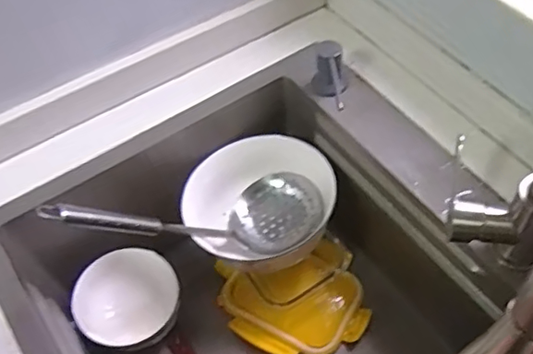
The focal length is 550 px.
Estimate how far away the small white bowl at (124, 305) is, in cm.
63.5
